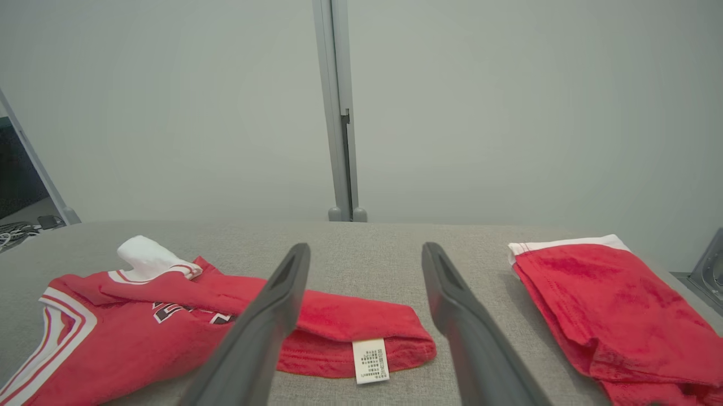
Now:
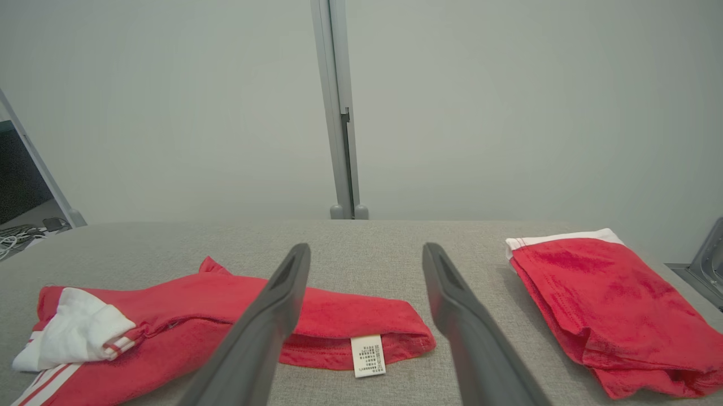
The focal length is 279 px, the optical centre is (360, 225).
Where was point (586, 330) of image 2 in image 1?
[593, 341]
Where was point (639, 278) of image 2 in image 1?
[647, 286]
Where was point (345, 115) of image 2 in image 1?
[346, 116]
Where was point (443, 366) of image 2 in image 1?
[443, 376]
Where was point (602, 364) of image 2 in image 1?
[610, 376]
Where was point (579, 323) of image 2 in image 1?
[585, 333]
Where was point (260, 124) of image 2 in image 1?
[259, 124]
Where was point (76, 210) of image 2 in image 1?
[71, 208]
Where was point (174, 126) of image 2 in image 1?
[172, 124]
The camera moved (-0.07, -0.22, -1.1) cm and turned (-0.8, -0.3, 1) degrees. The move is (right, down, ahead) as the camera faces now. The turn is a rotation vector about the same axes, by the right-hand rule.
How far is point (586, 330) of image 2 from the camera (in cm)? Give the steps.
Same point in image 1: (593, 341)
Lens distortion: too large to triangulate
Estimated depth ~ 20.7 cm
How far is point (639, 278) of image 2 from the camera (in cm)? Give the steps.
Same point in image 1: (647, 286)
Lens distortion: too large to triangulate
Estimated depth ~ 24.4 cm
